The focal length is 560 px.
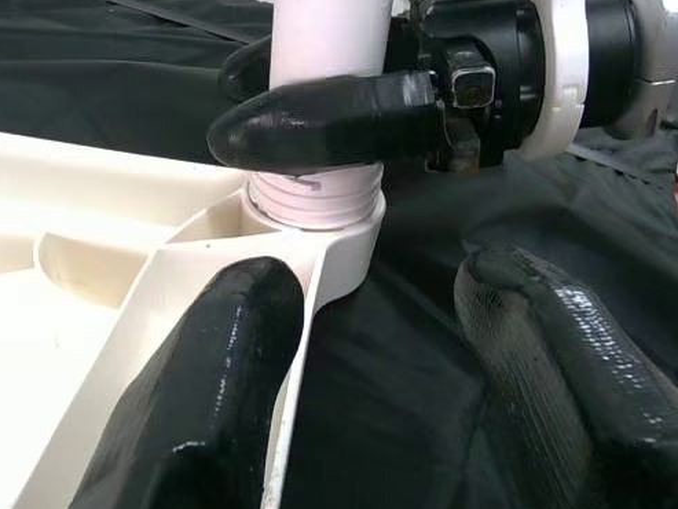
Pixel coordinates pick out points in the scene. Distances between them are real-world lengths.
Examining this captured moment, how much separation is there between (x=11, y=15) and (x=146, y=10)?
10.9 centimetres

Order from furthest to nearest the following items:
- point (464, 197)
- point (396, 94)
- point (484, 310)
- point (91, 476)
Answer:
point (464, 197) > point (396, 94) > point (484, 310) > point (91, 476)

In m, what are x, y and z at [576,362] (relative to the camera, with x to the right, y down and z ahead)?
(0.028, 0.012, 0.065)

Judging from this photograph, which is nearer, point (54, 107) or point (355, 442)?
point (355, 442)

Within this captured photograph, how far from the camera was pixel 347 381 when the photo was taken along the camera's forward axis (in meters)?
0.18

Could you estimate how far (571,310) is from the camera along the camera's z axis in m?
0.07

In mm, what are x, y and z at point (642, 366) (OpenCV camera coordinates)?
(34, 13, 63)

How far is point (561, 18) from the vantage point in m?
0.15

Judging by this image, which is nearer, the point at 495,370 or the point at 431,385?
the point at 495,370

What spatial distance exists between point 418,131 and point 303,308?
0.08 meters

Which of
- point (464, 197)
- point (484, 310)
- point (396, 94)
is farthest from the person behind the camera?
point (464, 197)

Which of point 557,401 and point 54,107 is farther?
point 54,107

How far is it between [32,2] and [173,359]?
0.53 metres

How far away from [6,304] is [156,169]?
6.5cm

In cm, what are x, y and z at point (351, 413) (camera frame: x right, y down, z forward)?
(0.4, 4.9, 17.4)

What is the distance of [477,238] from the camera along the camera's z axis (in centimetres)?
25.9

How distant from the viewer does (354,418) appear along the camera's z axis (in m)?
0.17

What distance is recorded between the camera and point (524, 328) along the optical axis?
0.240 feet

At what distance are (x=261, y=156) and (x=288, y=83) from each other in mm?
30

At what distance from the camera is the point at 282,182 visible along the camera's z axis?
0.18m

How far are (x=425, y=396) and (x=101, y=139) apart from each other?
0.718 ft

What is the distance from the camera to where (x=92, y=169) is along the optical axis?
193 millimetres

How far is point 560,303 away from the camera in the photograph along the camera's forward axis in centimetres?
7.0
